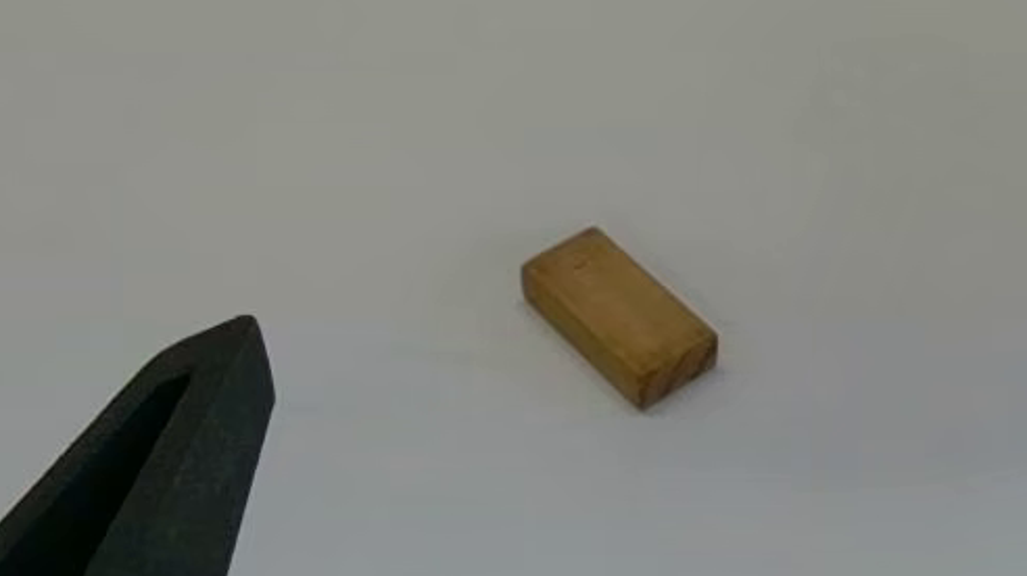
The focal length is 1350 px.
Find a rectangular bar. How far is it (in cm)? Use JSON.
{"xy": [616, 316], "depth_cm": 39.2}
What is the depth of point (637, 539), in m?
0.363
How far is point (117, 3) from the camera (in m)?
0.531
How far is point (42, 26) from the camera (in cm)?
52.2
